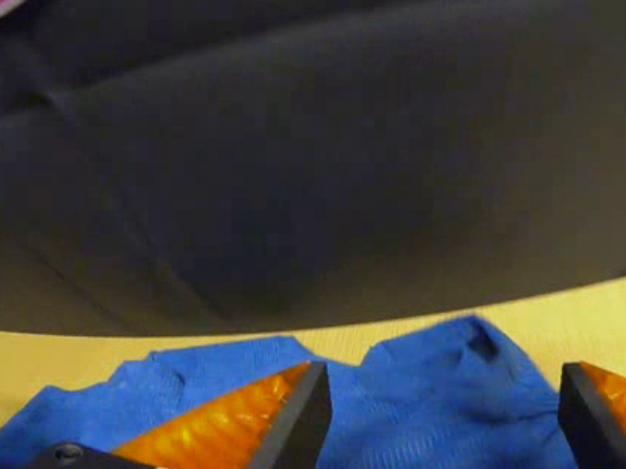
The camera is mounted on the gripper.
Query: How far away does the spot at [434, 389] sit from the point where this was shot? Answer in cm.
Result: 25.0 cm
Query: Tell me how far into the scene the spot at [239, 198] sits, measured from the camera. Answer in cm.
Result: 28.1 cm
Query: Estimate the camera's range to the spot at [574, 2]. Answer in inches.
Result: 6.4 in
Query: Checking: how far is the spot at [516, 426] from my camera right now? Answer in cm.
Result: 20.7 cm
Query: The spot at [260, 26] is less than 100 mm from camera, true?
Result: nope
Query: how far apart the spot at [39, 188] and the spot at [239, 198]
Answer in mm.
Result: 164 mm
